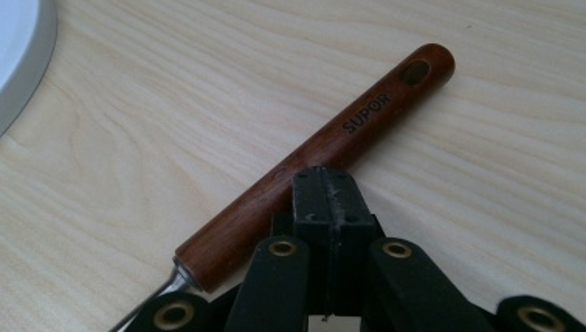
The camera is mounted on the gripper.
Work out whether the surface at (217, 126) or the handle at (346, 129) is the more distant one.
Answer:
The surface at (217, 126).
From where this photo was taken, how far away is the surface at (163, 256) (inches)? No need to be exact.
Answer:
5in.
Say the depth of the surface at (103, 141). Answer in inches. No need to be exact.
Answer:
6in.
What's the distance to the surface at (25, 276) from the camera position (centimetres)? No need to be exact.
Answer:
12cm.
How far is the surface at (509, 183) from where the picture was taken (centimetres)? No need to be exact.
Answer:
12cm.
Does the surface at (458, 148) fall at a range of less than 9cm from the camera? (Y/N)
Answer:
N.
